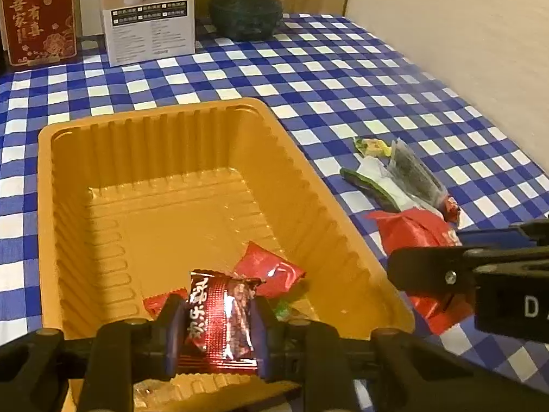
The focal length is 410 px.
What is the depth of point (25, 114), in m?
0.46
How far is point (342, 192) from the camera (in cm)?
39.8
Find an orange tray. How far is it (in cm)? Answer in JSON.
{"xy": [144, 199], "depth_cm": 37.5}
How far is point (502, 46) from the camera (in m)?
0.48
